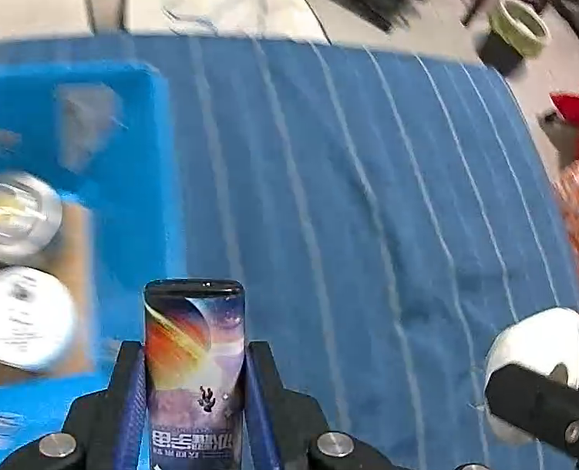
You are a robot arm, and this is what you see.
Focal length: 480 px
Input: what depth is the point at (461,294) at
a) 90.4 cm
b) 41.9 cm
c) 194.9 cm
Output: b
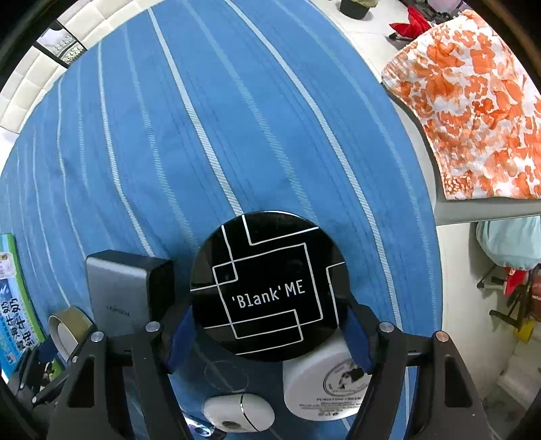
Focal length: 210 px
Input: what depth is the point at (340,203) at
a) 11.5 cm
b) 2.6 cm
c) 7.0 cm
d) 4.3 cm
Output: a
